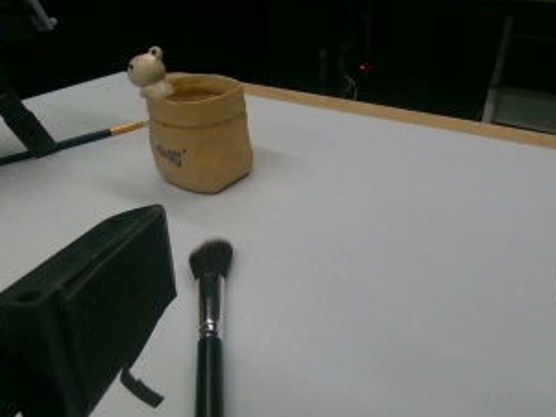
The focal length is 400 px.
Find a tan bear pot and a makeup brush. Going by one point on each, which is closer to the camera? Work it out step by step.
Tan bear pot: at (198, 124), depth ≈ 29.3 cm
Makeup brush: at (209, 259), depth ≈ 23.7 cm
Compare the depths: 23.7 < 29.3
Answer: makeup brush
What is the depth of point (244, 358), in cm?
19.5
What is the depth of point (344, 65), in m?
1.92
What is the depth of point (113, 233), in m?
0.07
